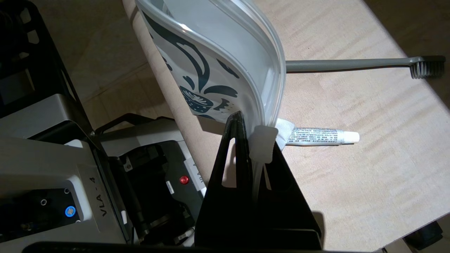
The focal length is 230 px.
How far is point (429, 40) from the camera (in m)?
0.202
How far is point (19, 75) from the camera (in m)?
0.406
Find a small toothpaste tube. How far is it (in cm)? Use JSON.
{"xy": [307, 136], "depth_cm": 18.4}
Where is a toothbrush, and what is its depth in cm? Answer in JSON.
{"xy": [425, 66], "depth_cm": 18.9}
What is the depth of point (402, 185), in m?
0.178
